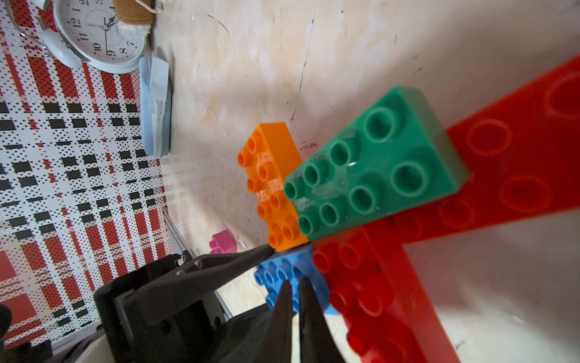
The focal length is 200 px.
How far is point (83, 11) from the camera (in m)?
0.296
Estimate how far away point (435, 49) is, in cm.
8.0
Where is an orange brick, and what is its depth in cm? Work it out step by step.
Location: (269, 156)
Endpoints: (257, 127), (300, 244)
Apparent span = √((300 − 257)² + (244 − 127)²) = 125 px
Physical span ≈ 6.3 cm
Distance = focal length × physical span ÷ apparent span = 200 × 6.3 ÷ 125 = 10.1 cm
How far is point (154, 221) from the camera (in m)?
0.631
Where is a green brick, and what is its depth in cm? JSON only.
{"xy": [389, 165], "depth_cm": 6.2}
